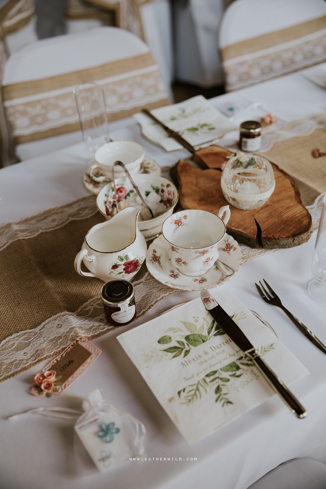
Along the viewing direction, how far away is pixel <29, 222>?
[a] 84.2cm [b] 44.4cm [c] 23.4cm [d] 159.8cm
a
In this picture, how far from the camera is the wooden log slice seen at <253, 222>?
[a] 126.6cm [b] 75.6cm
b
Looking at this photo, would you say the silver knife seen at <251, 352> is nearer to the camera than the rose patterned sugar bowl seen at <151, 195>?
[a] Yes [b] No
a
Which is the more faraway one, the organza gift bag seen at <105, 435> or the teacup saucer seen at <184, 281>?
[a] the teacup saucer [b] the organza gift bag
a
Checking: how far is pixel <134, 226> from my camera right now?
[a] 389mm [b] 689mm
b
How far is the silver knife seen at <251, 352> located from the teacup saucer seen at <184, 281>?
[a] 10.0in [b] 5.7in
b
